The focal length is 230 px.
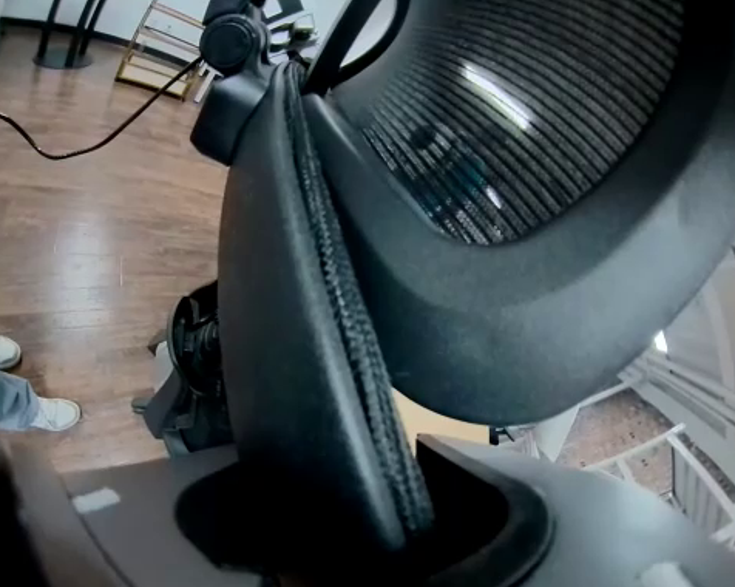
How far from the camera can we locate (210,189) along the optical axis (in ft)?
4.42

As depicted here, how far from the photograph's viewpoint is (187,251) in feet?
3.43

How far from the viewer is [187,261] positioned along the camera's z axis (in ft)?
3.36

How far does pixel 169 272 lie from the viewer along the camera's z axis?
91.9 centimetres

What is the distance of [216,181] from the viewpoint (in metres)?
1.42

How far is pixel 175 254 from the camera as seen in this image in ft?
3.21

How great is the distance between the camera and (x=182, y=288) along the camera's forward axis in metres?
0.95

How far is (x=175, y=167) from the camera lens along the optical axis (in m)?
1.18

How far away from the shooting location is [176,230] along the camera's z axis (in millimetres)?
1033
